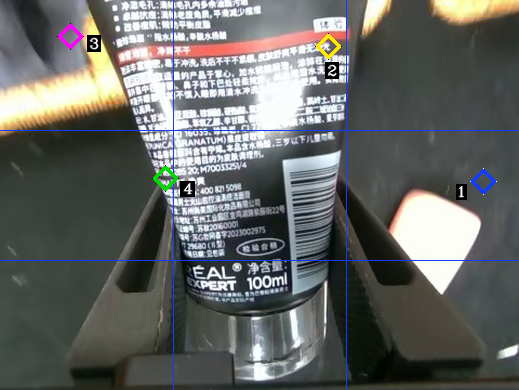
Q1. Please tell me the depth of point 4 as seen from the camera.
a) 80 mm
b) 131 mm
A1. a) 80 mm

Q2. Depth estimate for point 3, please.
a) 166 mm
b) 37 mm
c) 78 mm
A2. a) 166 mm

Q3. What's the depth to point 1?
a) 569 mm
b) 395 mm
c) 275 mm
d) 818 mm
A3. c) 275 mm

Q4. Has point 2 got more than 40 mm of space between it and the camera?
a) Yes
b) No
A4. a) Yes

